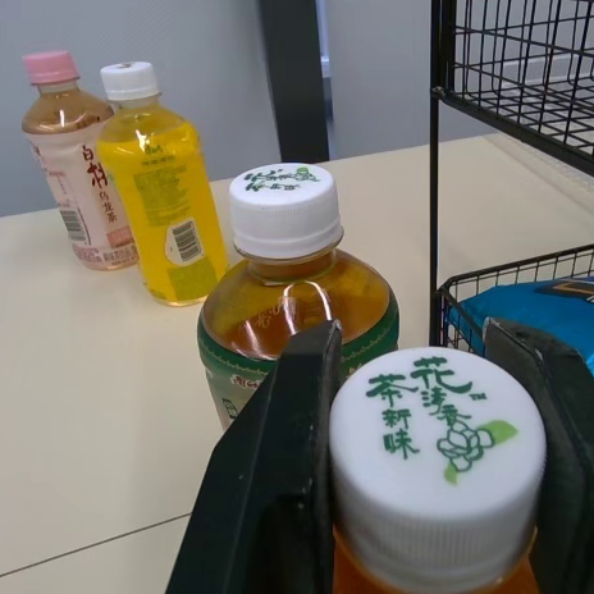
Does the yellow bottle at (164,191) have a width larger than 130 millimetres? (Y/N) N
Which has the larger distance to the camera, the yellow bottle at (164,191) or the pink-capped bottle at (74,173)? The pink-capped bottle is more distant.
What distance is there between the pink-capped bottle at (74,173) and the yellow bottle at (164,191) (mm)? Just about 97 millimetres.
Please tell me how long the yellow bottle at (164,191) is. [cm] About 15.4 centimetres, I think.
